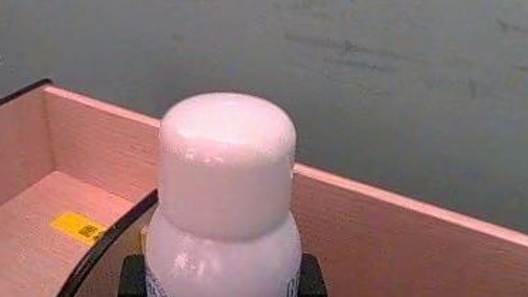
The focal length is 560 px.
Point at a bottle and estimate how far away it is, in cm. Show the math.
Location: (224, 251)
Opposite edges: (147, 245), (299, 245)
Span in the image = 299 - 147 = 152 px
True span ≈ 3.7 cm
Depth = focal length * true span / span in the image = 560 * 3.7 / 152 = 13.6 cm
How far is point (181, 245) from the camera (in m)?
0.130
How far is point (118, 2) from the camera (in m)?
0.364
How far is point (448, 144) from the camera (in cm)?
26.4
